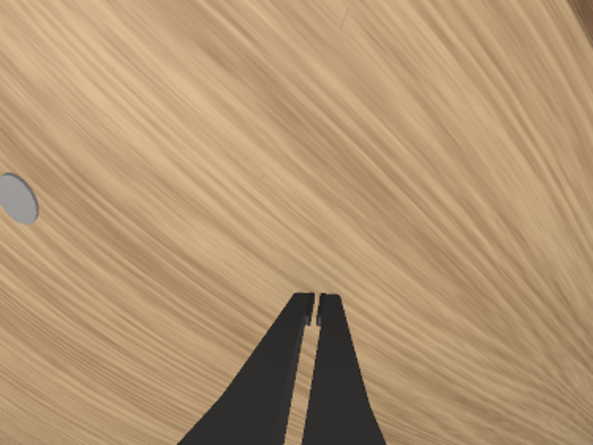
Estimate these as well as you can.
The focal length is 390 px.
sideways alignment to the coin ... left 11cm
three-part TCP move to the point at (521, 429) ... right 13cm, down 14cm, forward 5cm
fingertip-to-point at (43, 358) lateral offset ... left 17cm
